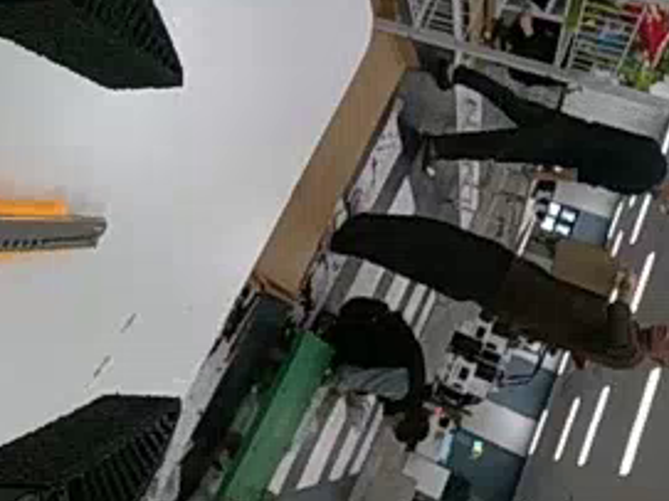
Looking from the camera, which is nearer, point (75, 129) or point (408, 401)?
point (75, 129)

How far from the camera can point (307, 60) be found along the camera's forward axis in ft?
1.659

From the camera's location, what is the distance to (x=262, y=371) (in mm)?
2661

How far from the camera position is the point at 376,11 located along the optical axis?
86.21 inches

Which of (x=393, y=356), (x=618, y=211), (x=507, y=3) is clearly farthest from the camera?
(x=618, y=211)

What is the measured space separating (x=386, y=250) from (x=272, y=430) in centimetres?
99.3

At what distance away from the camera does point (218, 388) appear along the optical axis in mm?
2301

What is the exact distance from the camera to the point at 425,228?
8.433 ft

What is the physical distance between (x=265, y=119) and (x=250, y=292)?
1800 millimetres

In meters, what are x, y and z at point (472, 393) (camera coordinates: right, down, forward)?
(2.492, 2.568, 9.447)

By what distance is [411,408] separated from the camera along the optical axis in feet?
9.580

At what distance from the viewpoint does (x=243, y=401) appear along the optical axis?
2571 mm

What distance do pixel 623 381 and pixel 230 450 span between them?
6.539 meters

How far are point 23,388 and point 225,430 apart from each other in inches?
90.94

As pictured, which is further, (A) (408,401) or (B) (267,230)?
(A) (408,401)

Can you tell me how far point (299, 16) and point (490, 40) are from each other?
4.008m

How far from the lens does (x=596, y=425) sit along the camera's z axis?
7631mm

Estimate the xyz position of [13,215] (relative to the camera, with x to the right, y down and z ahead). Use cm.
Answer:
(-16.5, -1.8, 29.0)

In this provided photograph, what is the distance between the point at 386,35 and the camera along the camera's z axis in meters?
2.331

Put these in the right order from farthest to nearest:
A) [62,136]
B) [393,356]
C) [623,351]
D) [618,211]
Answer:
[618,211], [393,356], [623,351], [62,136]

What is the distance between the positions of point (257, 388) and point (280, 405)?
0.241 metres

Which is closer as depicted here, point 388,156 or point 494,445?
point 388,156

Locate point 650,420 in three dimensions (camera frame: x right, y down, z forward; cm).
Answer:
(338.6, 183.0, 545.4)
